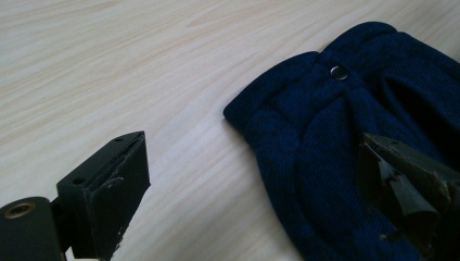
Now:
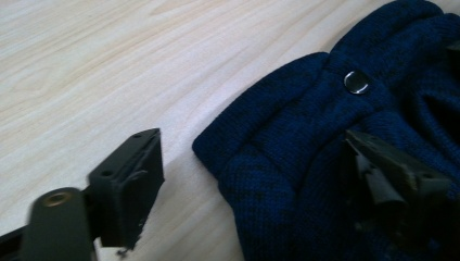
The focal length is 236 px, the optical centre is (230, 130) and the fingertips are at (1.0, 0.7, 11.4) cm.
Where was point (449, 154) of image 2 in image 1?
[402, 118]
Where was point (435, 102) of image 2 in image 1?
[393, 82]
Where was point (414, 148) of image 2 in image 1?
[378, 113]
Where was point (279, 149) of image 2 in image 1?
[287, 106]
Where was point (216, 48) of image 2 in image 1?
[237, 50]
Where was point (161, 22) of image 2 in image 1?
[196, 31]
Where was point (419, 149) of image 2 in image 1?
[381, 113]
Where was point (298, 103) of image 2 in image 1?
[299, 81]
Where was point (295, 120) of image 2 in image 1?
[297, 90]
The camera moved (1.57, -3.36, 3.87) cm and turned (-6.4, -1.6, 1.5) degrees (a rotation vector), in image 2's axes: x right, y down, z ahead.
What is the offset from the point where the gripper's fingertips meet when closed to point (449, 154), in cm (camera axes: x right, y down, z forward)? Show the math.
Same point in image 1: (402, 118)
Lens distortion: small
Corrected for the turn = (402, 118) rotated by (6.4, 1.6, -1.5) degrees = (414, 86)
Shift in y = 86 - 154 = -68 px
Pixels from centre = 86 - 130 = -44 px
Depth = (focal length × move down - pixels from centre × move ahead) / shift = (236 × (-3.36) - (-44) × 3.87) / (-68) = (-792.96 - (-170.28)) / (-68) = -622.68 / (-68) = 9.2 cm
Right of the camera = (x - centre x) × depth / focal length = (449 - 230) × 9.2 / 236 = 8.5 cm
Down from the camera = (y - centre y) × depth / focal length = (154 - 130) × 9.2 / 236 = 0.9 cm
From the fingertips = (right, down, depth) - fingertips = (8.5, 0.9, 9.2) - (1.0, 0.7, 11.4) = (7.5, 0.2, -2.2) cm
Between the fingers? no
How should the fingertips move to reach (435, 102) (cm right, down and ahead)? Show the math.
Same point in image 1: (393, 82)
Lens distortion: small
Corrected for the turn = (393, 82) rotated by (6.4, 1.6, -1.5) degrees = (407, 48)
Shift in y = 48 - 102 = -54 px
Pixels from centre = 48 - 130 = -82 px
Depth = (focal length × move down - pixels from centre × move ahead) / shift = (236 × (-3.36) - (-82) × 3.87) / (-54) = (-792.96 - (-317.34)) / (-54) = -475.62 / (-54) = 8.8 cm
Right of the camera = (x - centre x) × depth / focal length = (435 - 230) × 8.8 / 236 = 7.6 cm
Down from the camera = (y - centre y) × depth / focal length = (102 - 130) × 8.8 / 236 = -1.0 cm
From the fingertips = (right, down, depth) - fingertips = (7.6, -1.0, 8.8) - (1.0, 0.7, 11.4) = (6.6, -1.7, -2.6) cm
Between the fingers? no
